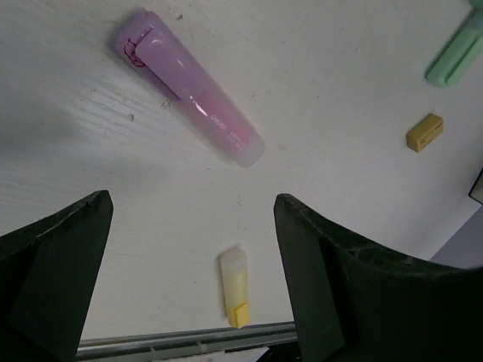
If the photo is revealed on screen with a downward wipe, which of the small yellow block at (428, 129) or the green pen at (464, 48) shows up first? the green pen
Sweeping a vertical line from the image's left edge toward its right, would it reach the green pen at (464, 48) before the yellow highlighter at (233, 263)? no
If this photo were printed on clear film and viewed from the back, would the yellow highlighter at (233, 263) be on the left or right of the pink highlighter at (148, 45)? left
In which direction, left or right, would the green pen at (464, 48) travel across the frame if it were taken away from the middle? right
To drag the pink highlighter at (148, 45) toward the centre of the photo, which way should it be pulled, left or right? right
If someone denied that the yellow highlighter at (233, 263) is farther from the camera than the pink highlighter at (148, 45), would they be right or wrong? wrong
